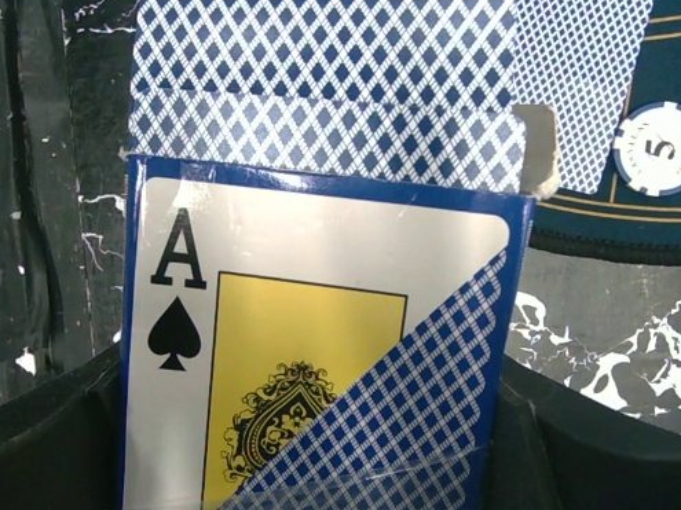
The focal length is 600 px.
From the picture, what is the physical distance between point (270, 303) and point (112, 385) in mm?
31

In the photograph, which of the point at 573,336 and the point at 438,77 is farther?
the point at 573,336

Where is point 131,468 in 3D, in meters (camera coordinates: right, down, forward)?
(-0.036, 0.037, 0.101)

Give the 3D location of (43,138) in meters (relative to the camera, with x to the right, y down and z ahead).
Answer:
(-0.144, -0.057, 0.280)

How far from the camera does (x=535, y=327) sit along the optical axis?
0.276 metres

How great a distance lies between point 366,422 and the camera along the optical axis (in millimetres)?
98

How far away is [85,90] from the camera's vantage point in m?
0.274

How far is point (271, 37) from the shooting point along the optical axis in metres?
0.095

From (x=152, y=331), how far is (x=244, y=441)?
2.4cm

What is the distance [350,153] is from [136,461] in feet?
0.208

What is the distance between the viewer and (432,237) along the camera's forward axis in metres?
0.093

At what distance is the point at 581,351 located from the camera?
0.277 meters

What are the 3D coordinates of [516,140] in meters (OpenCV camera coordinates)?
(0.027, -0.018, 0.093)

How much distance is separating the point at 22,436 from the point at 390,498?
0.057 m

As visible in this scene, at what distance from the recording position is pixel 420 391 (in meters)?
0.097

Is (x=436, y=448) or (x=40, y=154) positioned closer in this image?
(x=436, y=448)

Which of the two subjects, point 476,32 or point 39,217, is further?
point 39,217

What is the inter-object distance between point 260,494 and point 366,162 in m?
0.058

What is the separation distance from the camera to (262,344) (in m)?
0.098

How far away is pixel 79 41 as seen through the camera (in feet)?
0.889
